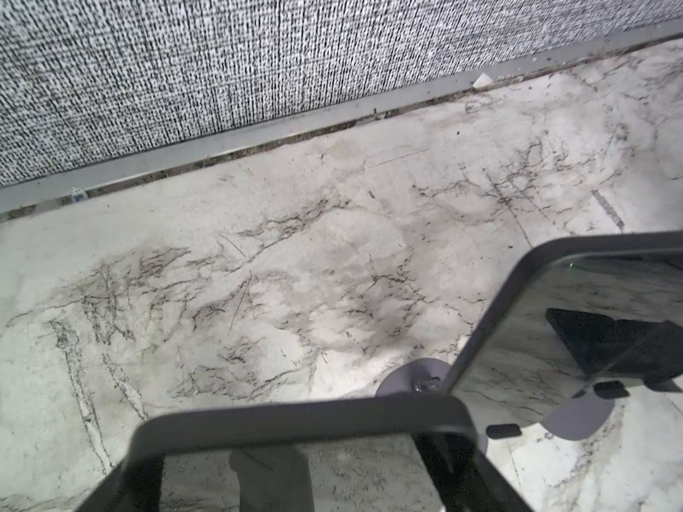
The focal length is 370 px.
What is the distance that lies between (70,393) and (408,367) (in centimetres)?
24.4

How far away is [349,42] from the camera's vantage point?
1.055ft

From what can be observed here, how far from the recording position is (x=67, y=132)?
26.9cm

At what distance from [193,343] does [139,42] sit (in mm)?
205

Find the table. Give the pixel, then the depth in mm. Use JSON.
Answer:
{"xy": [269, 260], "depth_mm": 292}

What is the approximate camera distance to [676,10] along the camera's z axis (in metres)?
0.505

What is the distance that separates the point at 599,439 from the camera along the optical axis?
308 millimetres

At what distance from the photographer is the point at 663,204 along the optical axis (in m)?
0.394

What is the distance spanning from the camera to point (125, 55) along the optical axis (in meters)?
0.240

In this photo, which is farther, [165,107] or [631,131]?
[631,131]

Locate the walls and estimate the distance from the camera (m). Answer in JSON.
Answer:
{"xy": [155, 23], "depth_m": 0.232}

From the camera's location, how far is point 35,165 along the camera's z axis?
0.279 metres

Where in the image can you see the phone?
(371,488)

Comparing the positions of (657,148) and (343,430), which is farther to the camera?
(657,148)

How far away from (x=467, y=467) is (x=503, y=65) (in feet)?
1.493

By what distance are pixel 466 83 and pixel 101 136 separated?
0.369 m

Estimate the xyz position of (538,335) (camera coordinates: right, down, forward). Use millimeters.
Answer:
(74, 28, 151)

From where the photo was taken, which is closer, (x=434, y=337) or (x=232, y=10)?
(x=232, y=10)

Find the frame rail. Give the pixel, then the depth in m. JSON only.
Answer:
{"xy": [211, 142], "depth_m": 0.328}

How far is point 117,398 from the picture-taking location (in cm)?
24.0

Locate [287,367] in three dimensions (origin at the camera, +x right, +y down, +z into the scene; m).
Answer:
(-0.041, 0.077, 0.272)
